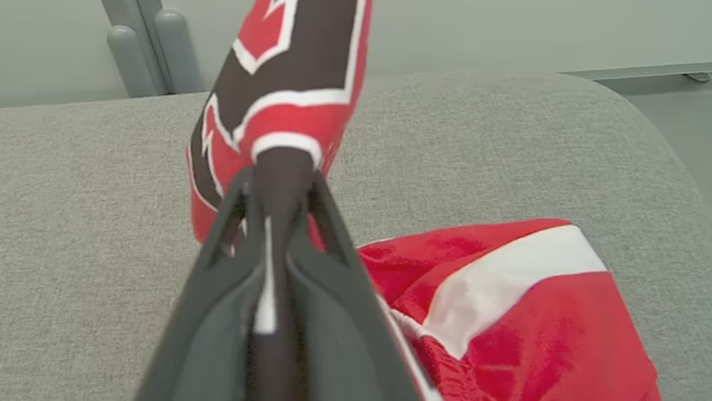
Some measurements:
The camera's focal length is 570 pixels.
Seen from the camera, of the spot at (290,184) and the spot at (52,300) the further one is the spot at (52,300).
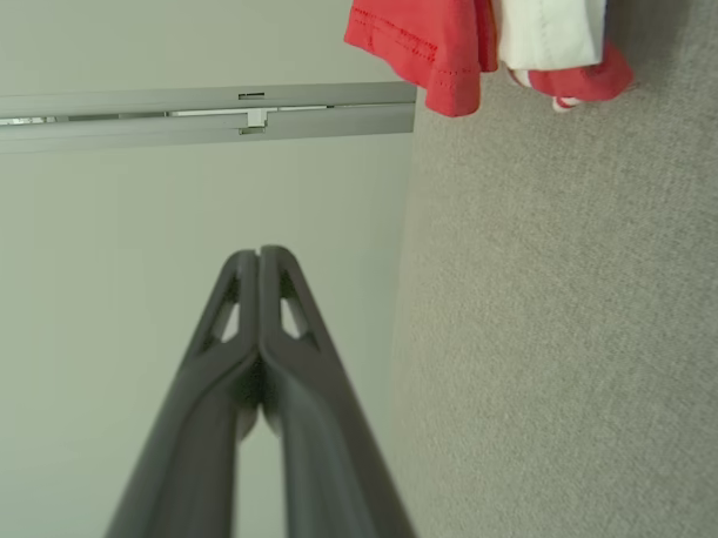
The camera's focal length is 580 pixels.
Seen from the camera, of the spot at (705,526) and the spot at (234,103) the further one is the spot at (234,103).
